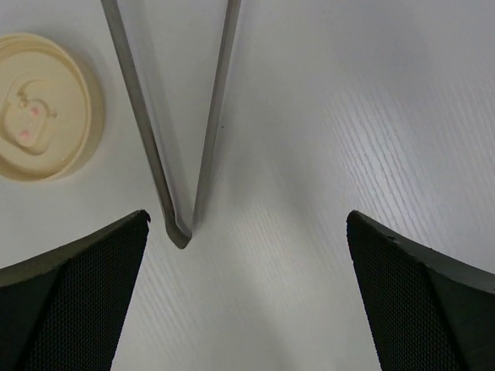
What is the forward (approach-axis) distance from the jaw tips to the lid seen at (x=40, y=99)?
13.6 centimetres

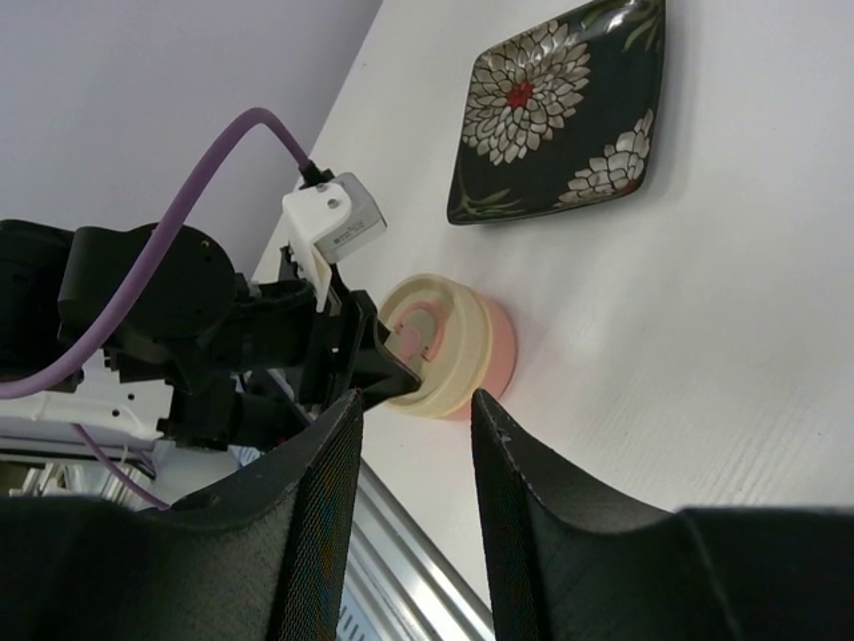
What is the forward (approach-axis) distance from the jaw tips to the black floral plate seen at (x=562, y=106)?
36.0 centimetres

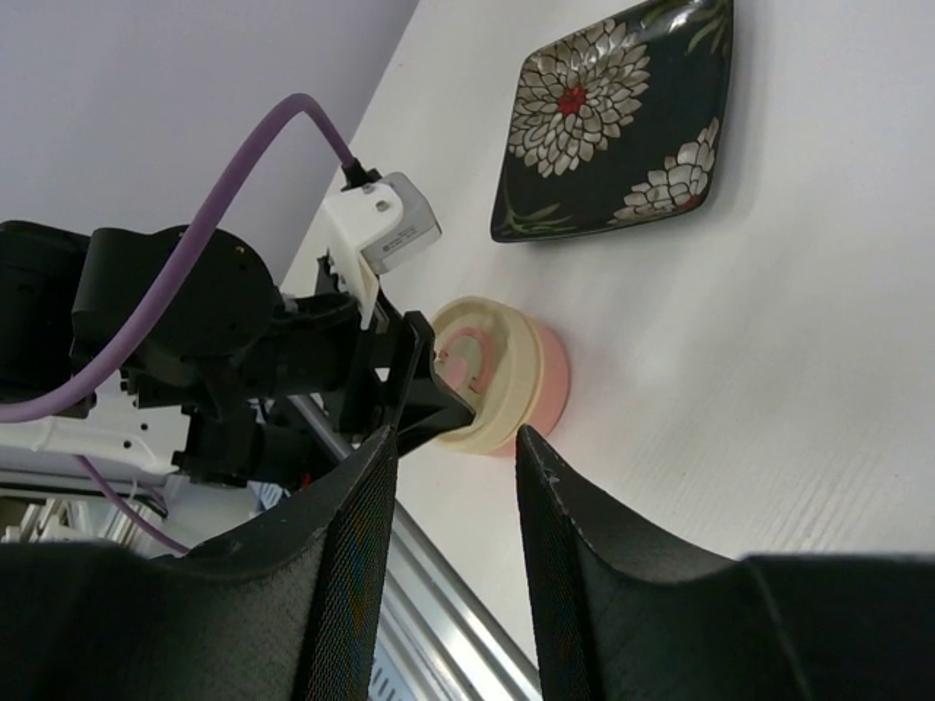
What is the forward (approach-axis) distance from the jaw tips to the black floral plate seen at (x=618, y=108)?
36.4 centimetres

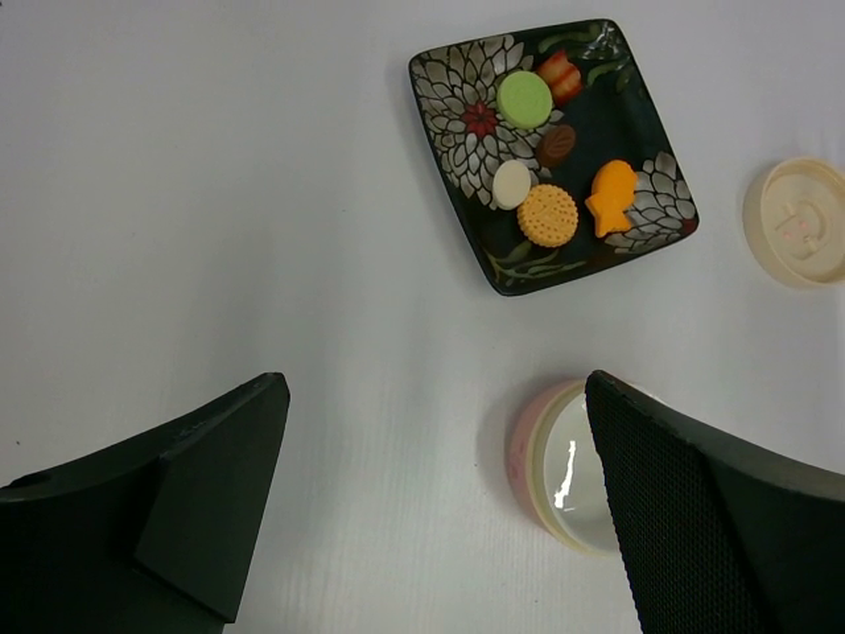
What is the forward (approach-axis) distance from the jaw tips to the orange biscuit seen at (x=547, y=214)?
22.2 centimetres

